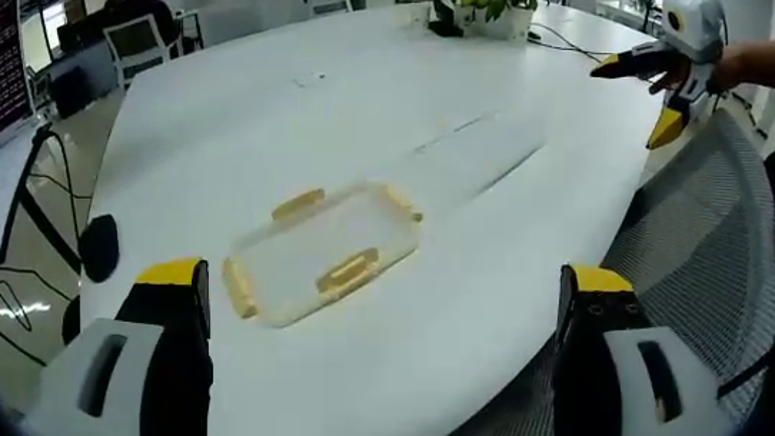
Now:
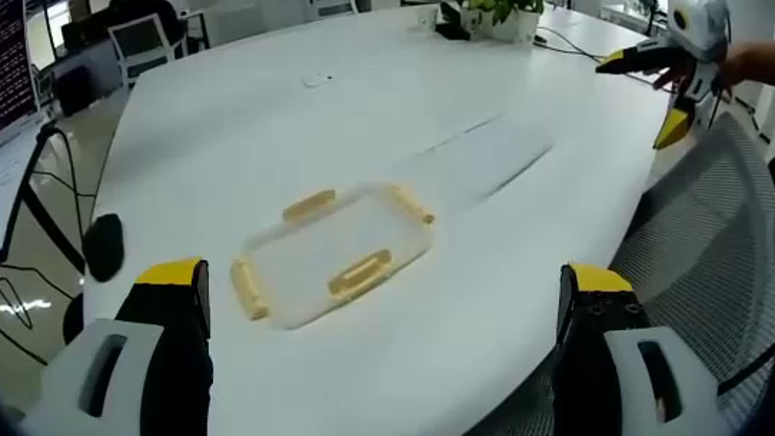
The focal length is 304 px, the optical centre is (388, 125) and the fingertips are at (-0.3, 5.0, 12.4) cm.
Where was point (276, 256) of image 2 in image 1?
[265, 255]
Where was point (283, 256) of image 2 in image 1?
[273, 255]
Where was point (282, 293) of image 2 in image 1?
[271, 292]
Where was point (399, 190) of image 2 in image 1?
[388, 189]
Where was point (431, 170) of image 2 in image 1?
[421, 169]
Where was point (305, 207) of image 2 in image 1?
[294, 207]
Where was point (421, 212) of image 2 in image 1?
[409, 210]
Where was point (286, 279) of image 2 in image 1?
[275, 278]
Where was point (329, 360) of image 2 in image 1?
[318, 358]
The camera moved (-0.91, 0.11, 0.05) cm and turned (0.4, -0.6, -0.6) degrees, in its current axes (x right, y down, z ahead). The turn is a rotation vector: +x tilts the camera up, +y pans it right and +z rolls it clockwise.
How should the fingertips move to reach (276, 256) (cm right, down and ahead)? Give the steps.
In image 1: (265, 255)
Lens distortion: too large to triangulate
Depth by eye ≈ 26.2 cm
Right of the camera ≈ -10.8 cm
Down from the camera ≈ 12.7 cm
Offset = (right, down, depth) - fingertips = (-10.8, 12.7, 26.2) - (-0.3, 5.0, 12.4) = (-10.5, 7.7, 13.8) cm
Between the fingers? no
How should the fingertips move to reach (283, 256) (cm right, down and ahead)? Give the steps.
In image 1: (273, 255)
Lens distortion: too large to triangulate
Depth by eye ≈ 26.3 cm
Right of the camera ≈ -10.1 cm
Down from the camera ≈ 12.7 cm
Offset = (right, down, depth) - fingertips = (-10.1, 12.7, 26.3) - (-0.3, 5.0, 12.4) = (-9.8, 7.7, 13.9) cm
Between the fingers? no
